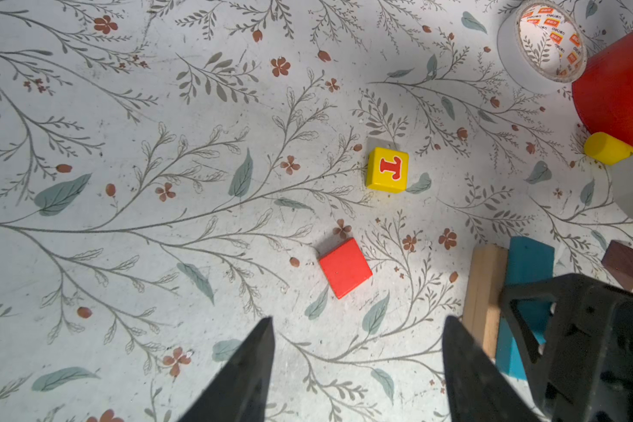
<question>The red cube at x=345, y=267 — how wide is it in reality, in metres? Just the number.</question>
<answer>0.031</answer>
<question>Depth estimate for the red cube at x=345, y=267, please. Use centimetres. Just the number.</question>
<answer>21.1</answer>
